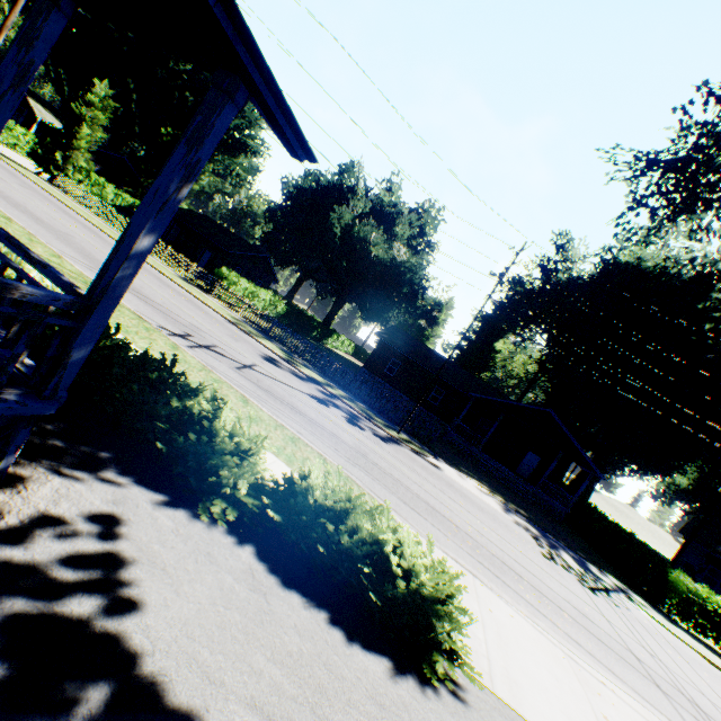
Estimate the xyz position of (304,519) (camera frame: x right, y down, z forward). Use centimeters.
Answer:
(-82, 234, 529)

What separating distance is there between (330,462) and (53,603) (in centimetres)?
662

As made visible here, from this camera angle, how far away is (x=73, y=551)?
339cm

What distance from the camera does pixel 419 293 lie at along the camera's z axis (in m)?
44.8

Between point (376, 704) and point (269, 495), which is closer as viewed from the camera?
point (376, 704)

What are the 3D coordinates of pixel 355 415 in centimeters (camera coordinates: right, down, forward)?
(-25, 266, 1753)

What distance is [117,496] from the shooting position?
4301 mm

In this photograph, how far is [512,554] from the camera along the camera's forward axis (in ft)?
38.6

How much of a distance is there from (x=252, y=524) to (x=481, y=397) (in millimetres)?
26250

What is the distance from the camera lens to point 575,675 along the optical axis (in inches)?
269

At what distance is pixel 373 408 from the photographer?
75.5 feet

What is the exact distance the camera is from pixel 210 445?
5.33 m

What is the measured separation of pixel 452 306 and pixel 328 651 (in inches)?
2830

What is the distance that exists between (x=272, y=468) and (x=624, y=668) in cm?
985

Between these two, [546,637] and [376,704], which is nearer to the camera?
[376,704]

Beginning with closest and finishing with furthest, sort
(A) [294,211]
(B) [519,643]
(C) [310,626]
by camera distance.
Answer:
(C) [310,626], (B) [519,643], (A) [294,211]

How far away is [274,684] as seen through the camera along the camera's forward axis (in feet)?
11.1

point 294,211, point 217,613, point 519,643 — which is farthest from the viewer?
point 294,211

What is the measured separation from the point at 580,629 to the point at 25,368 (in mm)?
12745

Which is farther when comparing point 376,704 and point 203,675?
point 376,704

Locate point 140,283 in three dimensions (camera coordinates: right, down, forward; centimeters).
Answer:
(-951, -333, 1557)

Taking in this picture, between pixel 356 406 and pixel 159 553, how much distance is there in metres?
15.5

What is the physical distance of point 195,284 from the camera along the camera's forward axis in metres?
25.1
